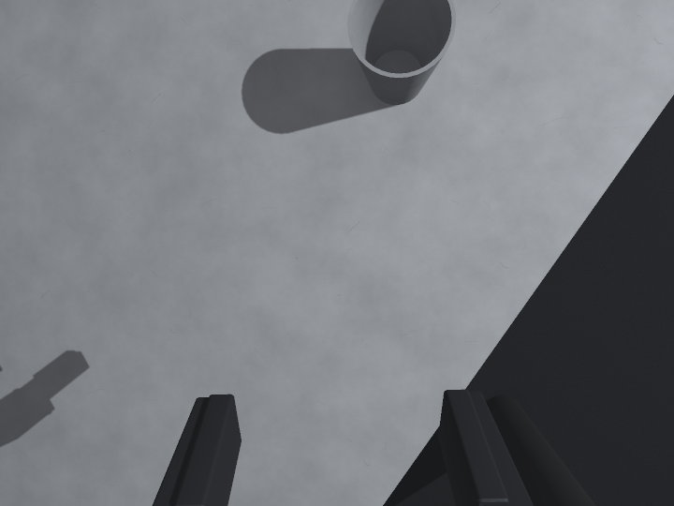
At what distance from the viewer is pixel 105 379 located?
1.575 feet

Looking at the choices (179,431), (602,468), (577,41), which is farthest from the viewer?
(602,468)

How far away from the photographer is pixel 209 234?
458mm

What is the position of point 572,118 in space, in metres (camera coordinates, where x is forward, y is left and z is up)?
(0.414, -0.219, 0.125)

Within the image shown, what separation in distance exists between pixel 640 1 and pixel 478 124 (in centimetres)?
17.6

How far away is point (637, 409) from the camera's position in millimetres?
1009

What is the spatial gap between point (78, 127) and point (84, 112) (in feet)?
0.056

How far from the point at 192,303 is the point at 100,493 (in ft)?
0.784

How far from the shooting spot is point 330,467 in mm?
459

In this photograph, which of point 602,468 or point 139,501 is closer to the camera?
point 139,501

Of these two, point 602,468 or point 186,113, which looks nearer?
point 186,113

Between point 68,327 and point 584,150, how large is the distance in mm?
554

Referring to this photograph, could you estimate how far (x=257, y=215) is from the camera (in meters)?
0.451

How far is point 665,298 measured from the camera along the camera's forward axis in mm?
988

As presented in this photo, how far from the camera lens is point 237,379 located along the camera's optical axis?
46.4cm

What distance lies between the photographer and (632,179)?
3.219 feet

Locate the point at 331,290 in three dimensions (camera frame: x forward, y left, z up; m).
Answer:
(0.448, 0.005, -0.037)
